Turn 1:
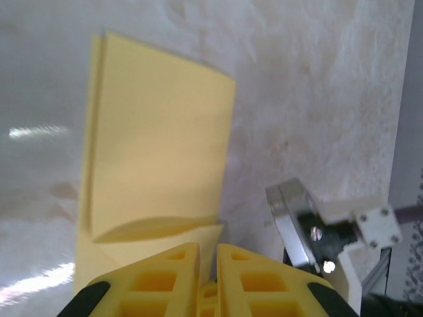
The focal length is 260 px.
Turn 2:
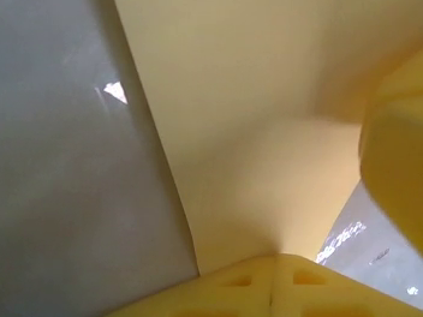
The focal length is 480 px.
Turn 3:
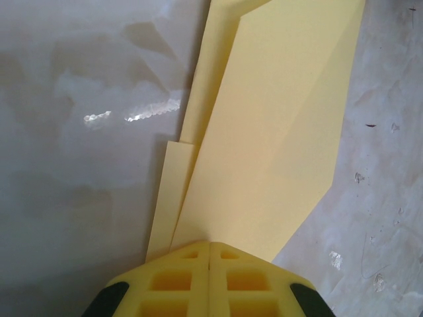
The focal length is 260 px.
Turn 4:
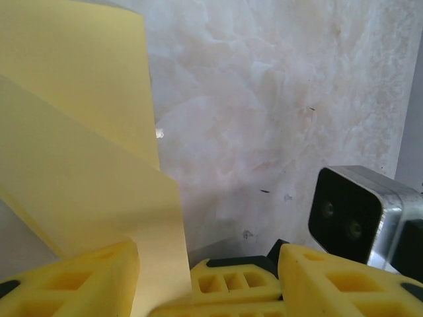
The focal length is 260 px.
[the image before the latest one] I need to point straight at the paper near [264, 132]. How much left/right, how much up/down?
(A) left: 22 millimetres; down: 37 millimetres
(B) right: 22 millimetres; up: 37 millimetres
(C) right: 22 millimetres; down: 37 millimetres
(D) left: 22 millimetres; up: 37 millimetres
(B) right: 22 millimetres; up: 37 millimetres
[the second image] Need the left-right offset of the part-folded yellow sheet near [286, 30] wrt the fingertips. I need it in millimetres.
right: 2 millimetres
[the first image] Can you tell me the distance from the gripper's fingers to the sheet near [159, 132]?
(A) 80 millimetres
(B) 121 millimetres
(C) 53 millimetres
(A) 80 millimetres
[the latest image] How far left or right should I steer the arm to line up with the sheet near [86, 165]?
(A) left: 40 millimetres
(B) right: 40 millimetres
(A) left: 40 millimetres
